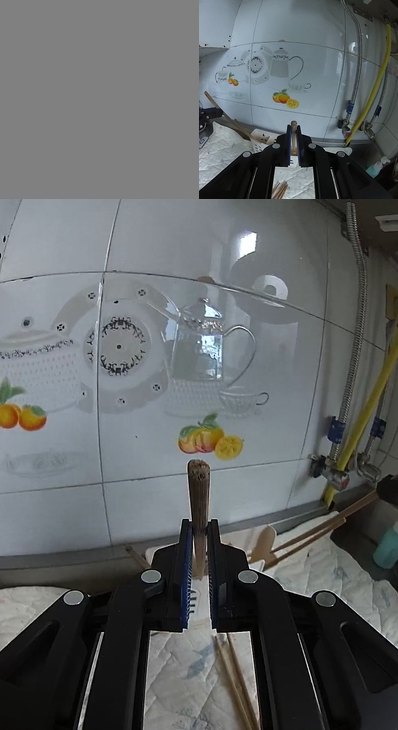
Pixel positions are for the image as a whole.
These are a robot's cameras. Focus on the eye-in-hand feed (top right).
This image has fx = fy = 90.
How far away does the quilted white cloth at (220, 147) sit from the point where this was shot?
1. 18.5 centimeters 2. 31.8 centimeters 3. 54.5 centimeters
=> 2.
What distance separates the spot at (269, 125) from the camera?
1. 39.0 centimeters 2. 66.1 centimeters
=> 1.
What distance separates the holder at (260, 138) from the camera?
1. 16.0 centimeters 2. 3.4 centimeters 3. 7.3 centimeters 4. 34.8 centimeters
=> 4.
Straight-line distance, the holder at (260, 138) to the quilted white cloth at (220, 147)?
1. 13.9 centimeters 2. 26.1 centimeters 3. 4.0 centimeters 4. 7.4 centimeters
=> 2.
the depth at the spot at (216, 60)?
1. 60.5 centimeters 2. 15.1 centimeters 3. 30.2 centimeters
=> 3.
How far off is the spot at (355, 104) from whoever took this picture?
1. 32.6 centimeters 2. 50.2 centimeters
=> 1.
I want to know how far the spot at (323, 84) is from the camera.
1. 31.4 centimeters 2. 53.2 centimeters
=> 1.
